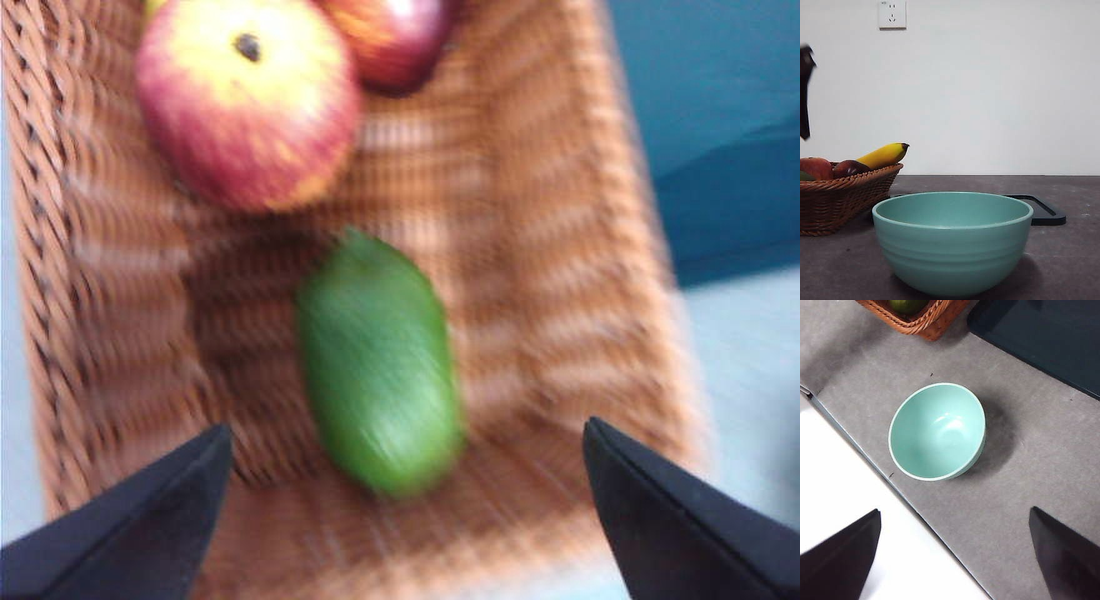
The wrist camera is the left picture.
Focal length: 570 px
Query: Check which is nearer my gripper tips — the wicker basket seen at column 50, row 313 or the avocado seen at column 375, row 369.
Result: The avocado.
